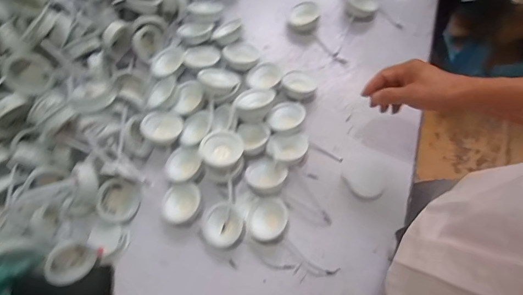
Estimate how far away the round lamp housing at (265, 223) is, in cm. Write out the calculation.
Opposite edges: (267, 197), (267, 242)
True span ~ 7.7 cm
Span in pixels = 242 - 197 = 45 px
Focal length ~ 340 px
Distance = focal length * true span / span in pixels = 340 * 7.7 / 45 = 58.2 cm
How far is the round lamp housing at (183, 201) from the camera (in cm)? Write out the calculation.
Opposite edges: (182, 183), (181, 225)
True span ~ 7.3 cm
Span in pixels = sqrt((182 - 181)**2 + (225 - 183)**2) = 42 px
Distance = focal length * true span / span in pixels = 340 * 7.3 / 42 = 59.1 cm
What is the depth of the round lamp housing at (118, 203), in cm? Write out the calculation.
Opposite edges: (118, 178), (118, 223)
True span ~ 7.9 cm
Span in pixels = 223 - 178 = 45 px
Distance = focal length * true span / span in pixels = 340 * 7.9 / 45 = 59.7 cm
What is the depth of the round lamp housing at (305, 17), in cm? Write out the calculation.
Opposite edges: (287, 17), (320, 17)
True span ~ 6.9 cm
Span in pixels = 320 - 287 = 33 px
Distance = focal length * true span / span in pixels = 340 * 6.9 / 33 = 71.1 cm
